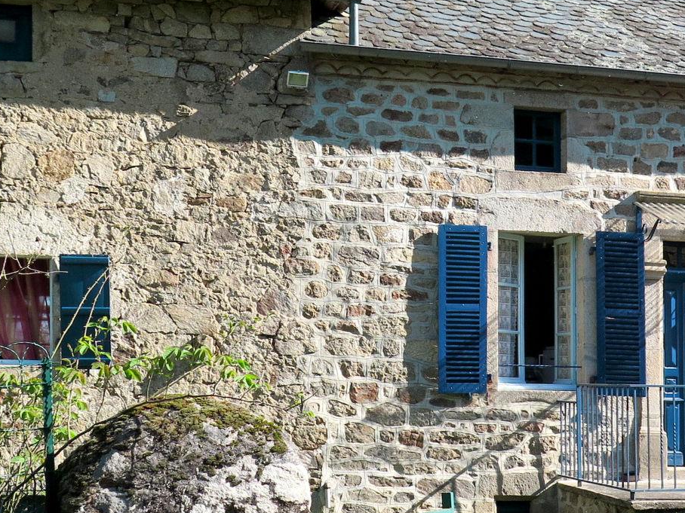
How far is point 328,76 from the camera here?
35.6 ft

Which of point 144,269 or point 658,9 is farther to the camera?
point 658,9

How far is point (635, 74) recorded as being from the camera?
36.8ft

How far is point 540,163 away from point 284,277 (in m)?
2.59

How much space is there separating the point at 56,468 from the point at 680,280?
849 cm

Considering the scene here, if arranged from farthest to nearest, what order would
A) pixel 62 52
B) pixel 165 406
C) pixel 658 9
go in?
pixel 658 9 → pixel 62 52 → pixel 165 406

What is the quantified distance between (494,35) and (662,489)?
4.10 m

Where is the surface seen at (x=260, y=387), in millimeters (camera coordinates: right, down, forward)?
(-625, 1008, 10433)

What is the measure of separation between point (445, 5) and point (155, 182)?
3.48m

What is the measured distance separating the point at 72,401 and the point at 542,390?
4.56m

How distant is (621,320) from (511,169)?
5.34 feet

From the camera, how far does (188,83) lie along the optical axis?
1039cm

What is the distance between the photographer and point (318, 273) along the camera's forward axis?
10.8m

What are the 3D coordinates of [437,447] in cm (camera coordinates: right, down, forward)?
(79, 158, 1106)

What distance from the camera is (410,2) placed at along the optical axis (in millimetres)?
11994

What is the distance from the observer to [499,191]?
11.3 m

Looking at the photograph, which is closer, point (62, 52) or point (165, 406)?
point (165, 406)

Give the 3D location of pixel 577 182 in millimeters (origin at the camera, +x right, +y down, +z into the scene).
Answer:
(2048, -642, 11431)

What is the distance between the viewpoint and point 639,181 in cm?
1157

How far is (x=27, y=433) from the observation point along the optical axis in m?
7.28

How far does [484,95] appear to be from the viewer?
1127 cm

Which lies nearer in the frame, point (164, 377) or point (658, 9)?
point (164, 377)

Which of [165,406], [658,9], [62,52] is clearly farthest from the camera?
[658,9]
